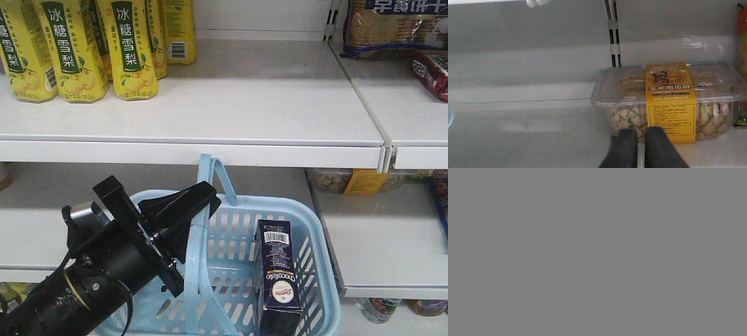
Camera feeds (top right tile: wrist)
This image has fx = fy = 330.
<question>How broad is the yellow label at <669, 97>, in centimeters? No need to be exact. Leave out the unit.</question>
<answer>7</answer>
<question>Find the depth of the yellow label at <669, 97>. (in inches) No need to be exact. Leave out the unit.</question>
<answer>19</answer>
